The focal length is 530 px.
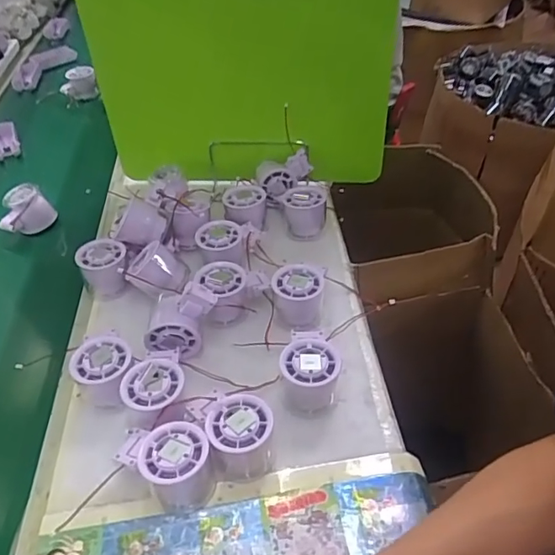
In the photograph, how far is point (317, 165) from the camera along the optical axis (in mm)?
961

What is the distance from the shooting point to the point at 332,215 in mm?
741

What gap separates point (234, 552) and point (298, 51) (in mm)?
607

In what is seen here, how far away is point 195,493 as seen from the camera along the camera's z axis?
465 mm

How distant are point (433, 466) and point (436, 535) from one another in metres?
0.737

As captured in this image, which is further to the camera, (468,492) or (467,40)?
(467,40)

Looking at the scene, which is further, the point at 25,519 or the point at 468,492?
the point at 25,519

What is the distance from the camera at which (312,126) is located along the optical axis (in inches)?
34.62

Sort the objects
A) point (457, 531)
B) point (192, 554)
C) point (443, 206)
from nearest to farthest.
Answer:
1. point (457, 531)
2. point (192, 554)
3. point (443, 206)

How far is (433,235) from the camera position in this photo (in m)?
1.276

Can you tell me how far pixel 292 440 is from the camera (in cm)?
49.9

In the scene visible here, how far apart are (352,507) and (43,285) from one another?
0.628 m

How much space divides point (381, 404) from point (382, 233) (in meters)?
0.770

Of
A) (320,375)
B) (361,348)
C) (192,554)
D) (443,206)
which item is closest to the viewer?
(192,554)

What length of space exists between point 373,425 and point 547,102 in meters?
1.181

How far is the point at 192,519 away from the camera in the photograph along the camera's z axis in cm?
45.0

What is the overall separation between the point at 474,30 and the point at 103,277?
4.952 ft

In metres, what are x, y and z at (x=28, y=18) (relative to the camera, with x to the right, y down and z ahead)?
(-0.674, -0.699, 1.428)

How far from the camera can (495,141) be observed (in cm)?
133.3

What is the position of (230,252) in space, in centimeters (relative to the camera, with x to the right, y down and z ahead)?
(-5.6, -3.0, 63.1)

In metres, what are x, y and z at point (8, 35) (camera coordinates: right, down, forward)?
(-0.684, -0.616, 1.345)

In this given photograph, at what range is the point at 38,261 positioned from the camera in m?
0.833

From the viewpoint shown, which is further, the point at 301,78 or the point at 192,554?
the point at 301,78
